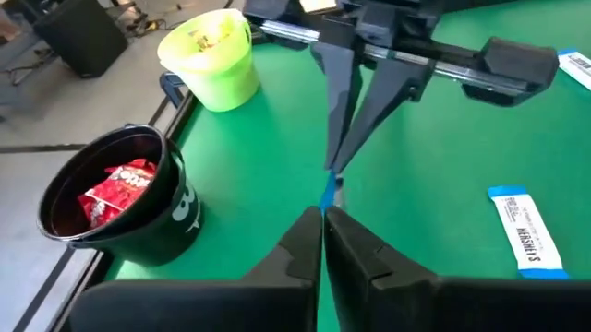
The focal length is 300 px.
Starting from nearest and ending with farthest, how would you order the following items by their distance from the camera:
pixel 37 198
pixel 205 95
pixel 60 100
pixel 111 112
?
pixel 205 95 → pixel 37 198 → pixel 111 112 → pixel 60 100

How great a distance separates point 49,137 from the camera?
250.2 cm

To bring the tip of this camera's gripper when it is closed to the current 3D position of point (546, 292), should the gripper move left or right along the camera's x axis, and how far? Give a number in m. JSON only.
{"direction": "right", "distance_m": 0.019}

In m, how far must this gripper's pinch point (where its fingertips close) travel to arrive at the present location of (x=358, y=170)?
0.27

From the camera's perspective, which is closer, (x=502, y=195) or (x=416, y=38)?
(x=416, y=38)

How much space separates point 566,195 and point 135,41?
4027mm

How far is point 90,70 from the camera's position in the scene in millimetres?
2974

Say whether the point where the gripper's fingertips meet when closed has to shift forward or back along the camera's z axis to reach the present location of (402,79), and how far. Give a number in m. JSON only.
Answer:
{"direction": "forward", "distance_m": 0.061}

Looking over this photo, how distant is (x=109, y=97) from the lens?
2.69 metres

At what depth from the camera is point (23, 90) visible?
10.095 ft

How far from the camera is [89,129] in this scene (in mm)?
2415

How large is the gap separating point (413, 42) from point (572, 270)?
23.3cm

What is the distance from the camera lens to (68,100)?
285.3cm

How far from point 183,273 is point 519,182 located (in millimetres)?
376

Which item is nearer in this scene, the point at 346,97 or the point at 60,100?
the point at 346,97

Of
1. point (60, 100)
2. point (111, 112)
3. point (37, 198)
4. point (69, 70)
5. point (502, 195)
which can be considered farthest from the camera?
point (69, 70)

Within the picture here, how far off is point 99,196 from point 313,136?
0.27m

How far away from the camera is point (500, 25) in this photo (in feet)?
1.50

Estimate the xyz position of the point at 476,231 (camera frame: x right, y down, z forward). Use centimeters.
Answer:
(17.0, 6.1, 28.3)

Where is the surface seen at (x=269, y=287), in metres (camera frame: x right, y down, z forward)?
(-0.003, 0.014, 0.035)

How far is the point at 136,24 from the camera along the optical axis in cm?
347.5

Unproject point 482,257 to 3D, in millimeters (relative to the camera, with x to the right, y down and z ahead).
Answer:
(167, 81, 268)

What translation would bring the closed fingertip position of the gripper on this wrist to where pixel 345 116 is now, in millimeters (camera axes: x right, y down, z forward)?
(21, -52, 82)

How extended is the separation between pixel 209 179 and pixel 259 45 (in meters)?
0.35

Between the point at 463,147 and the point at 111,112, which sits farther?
the point at 111,112

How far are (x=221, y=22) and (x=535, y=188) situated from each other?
0.50 meters

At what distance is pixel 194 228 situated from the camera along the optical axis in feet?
1.18
